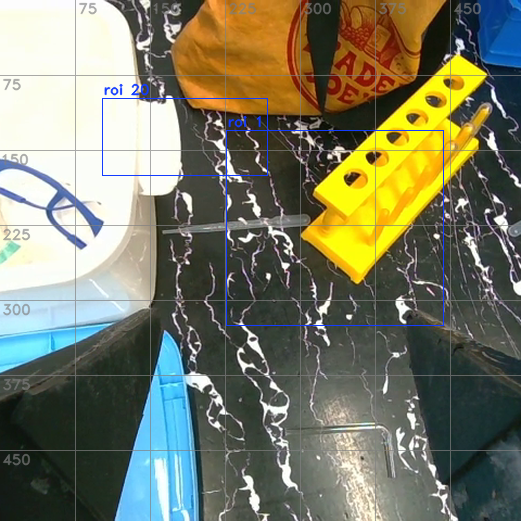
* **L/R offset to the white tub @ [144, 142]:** Left: 4.0 inches
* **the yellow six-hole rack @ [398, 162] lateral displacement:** Right: 4.0 inches
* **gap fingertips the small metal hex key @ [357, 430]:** 10.9 inches
